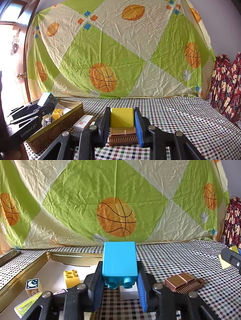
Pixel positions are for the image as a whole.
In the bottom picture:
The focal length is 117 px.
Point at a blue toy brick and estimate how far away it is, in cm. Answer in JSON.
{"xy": [119, 262], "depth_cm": 10.4}
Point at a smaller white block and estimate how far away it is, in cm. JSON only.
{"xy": [129, 292], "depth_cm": 20.8}
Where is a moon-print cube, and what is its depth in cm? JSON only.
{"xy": [32, 285], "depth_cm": 17.9}
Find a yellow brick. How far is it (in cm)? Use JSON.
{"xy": [71, 277], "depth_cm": 21.7}
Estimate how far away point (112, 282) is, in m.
0.10
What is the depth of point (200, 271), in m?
0.28
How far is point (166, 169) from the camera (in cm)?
43.0
